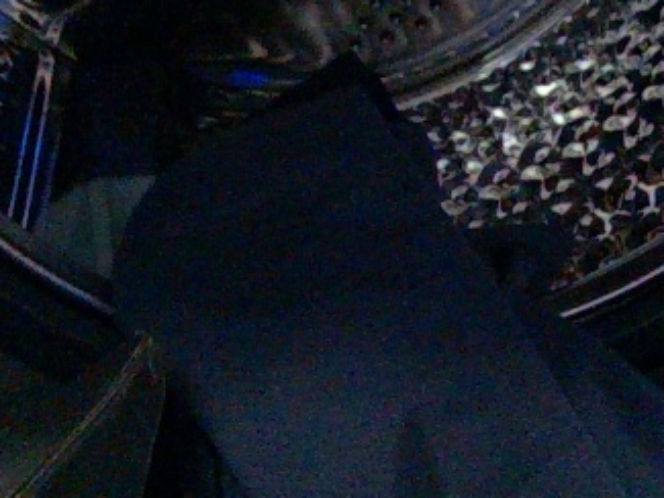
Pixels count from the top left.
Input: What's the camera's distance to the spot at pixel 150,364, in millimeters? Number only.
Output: 104
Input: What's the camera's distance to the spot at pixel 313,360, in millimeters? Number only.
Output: 274
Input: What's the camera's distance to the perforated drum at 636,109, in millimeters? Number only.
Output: 483
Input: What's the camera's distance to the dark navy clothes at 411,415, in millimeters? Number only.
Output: 257
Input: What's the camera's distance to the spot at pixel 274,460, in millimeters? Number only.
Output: 246
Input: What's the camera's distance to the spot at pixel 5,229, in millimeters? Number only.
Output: 285
